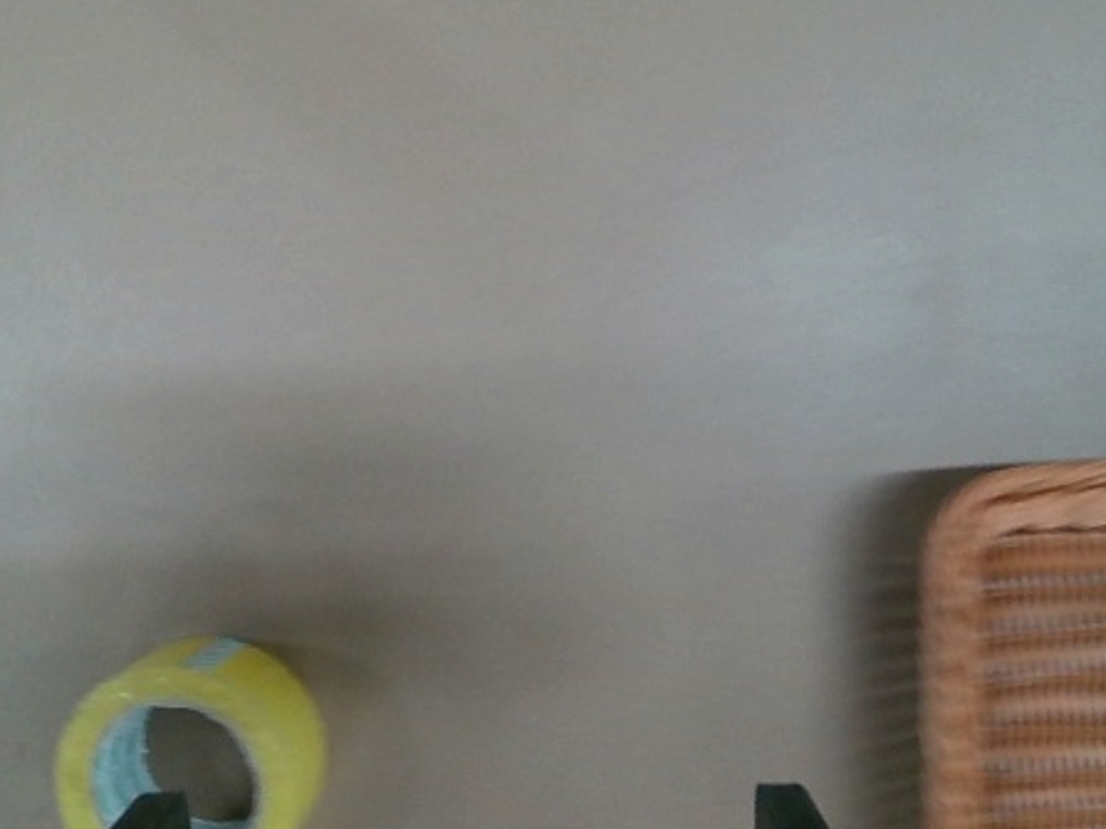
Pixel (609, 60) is 0 mm above the table.
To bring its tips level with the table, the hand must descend 275 mm.
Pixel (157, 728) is 15 mm above the table.
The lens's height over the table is 432 mm.
